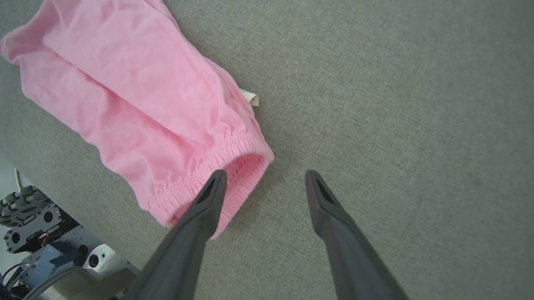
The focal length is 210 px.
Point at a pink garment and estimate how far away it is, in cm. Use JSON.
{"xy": [117, 75], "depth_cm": 20.1}
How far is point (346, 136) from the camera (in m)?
0.19
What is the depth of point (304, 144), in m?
0.19
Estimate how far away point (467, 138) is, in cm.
17.9
